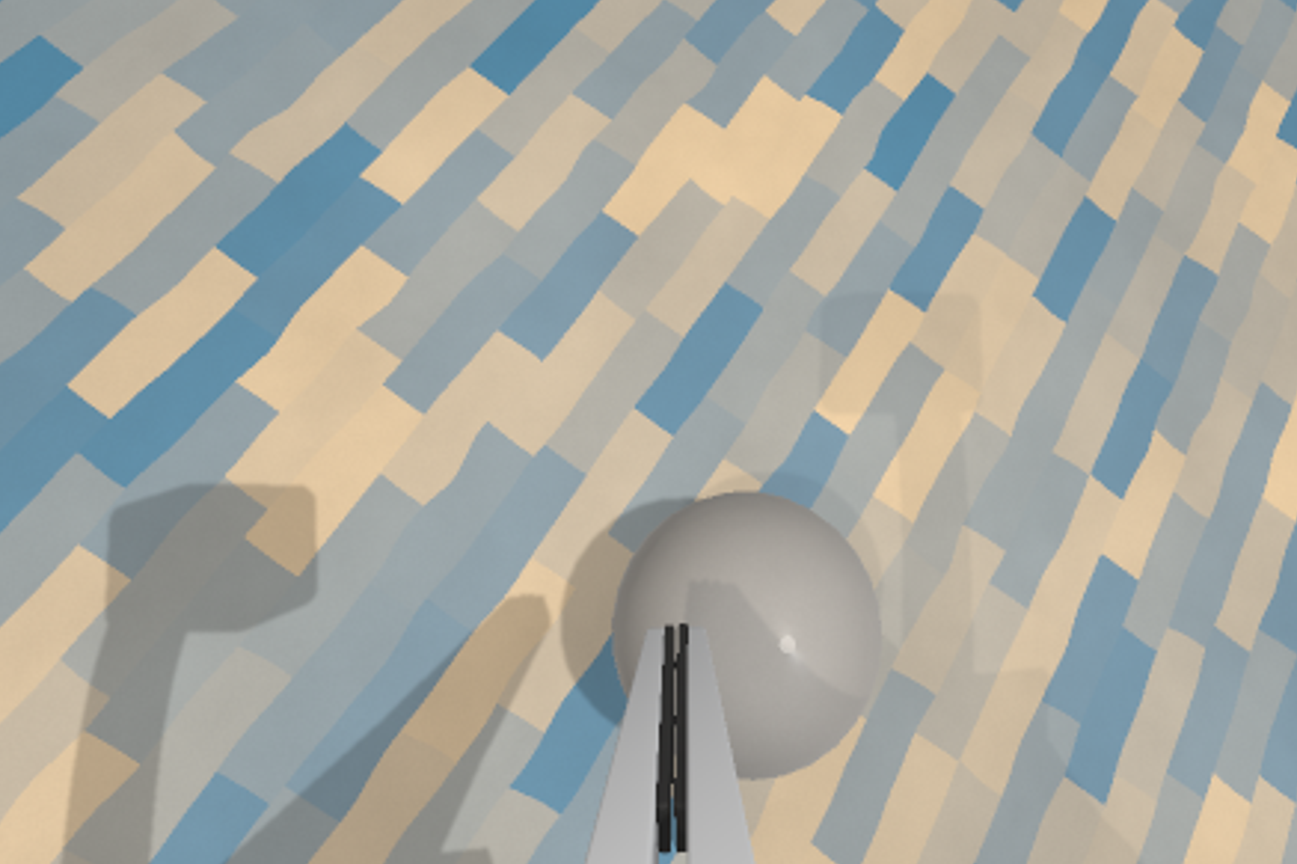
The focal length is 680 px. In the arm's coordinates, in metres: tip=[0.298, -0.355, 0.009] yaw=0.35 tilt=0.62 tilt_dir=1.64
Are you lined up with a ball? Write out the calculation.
Ball: at (761, 622)
Spot straight below the gripper: (653, 622)
Offset right in the picture: about 0.022 m
Offset up in the picture: about 0.001 m
Picture right, in the arm's axes = (cos(yaw), sin(yaw)) = (cos(0.35), sin(0.35)) = (0.939, 0.343)
Picture up, in the arm's axes = (-sin(yaw), cos(yaw)) = (-0.343, 0.939)
Move = offset right * picture right + offset up * picture up = 0.022 * (0.939, 0.343) + 0.001 * (-0.343, 0.939) = (0.020, 0.008) m
Goal = tip + move = (0.298, -0.355) + (0.020, 0.008) = (0.318, -0.347) m
Length of the move = sqrt(0.020^2 + 0.008^2) = 0.022 m
Lined up (within 0.02 m)? 0.022 >= 0.02, so no
